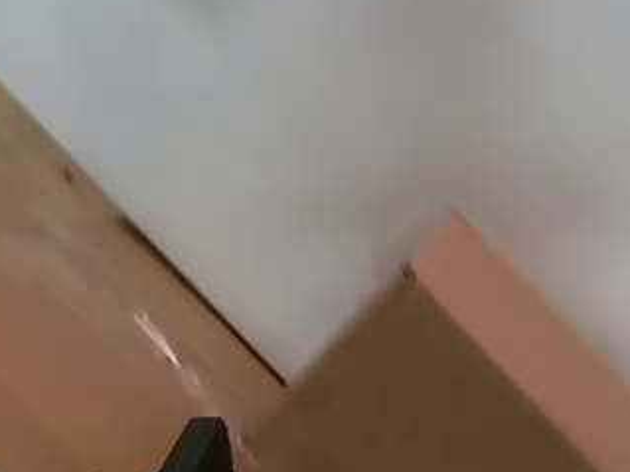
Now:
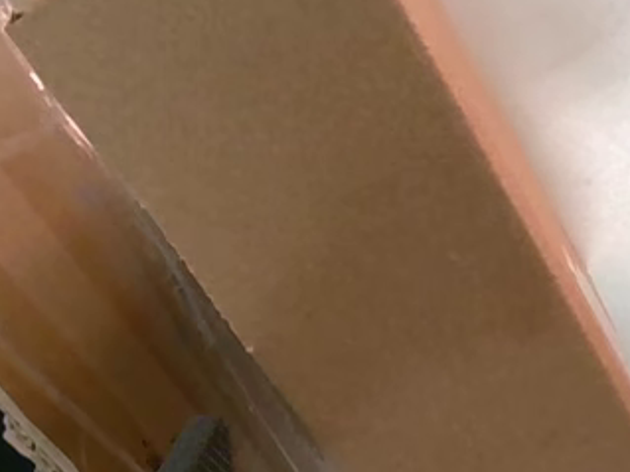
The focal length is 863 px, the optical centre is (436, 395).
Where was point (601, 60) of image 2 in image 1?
out of view
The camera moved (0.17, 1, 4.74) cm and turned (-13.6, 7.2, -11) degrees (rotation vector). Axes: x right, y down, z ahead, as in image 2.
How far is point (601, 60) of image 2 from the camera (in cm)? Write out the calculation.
Match in image 1: out of view, so can't triangulate
Estimated depth: about 33.0 cm
